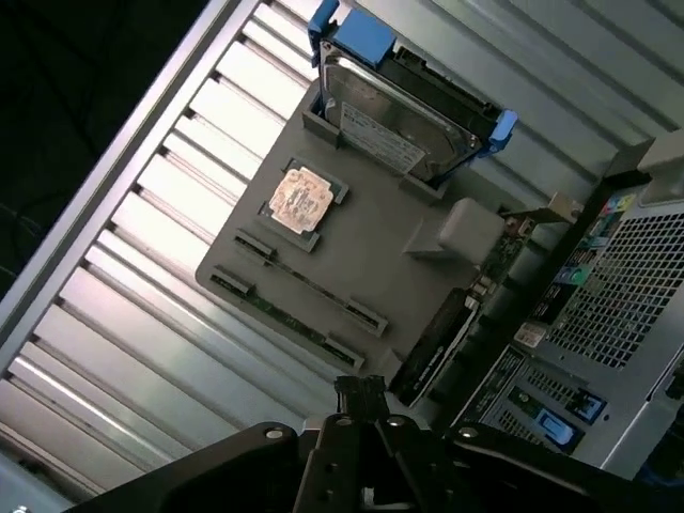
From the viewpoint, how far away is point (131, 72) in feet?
3.653

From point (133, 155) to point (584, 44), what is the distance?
0.410 m

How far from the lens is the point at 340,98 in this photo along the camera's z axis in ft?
0.860

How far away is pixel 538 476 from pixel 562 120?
1.206ft

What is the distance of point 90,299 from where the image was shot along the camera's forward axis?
36.5cm

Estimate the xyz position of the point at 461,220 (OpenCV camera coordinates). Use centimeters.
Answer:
(6.5, -2.2, 22.6)

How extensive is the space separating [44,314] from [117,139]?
0.168 m

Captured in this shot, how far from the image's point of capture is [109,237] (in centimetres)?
36.4

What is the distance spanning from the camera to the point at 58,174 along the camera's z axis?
1.145m

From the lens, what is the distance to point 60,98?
0.999 metres

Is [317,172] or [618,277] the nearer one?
[618,277]

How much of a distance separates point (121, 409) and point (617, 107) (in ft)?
1.691

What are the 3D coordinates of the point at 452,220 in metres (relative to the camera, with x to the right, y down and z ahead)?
(0.060, -0.022, 0.228)

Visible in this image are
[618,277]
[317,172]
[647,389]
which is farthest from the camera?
[317,172]

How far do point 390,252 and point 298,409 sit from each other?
0.160 meters

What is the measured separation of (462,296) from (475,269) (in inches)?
2.88

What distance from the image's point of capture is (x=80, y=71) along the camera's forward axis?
1.105 metres

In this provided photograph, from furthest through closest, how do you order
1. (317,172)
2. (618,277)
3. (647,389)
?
(317,172)
(618,277)
(647,389)

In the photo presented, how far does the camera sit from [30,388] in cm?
37.0

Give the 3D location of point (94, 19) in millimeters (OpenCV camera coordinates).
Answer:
(-652, -642, 1102)

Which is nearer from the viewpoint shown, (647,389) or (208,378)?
(647,389)

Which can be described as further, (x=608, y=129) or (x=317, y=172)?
(x=608, y=129)

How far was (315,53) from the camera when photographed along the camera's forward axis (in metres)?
0.233
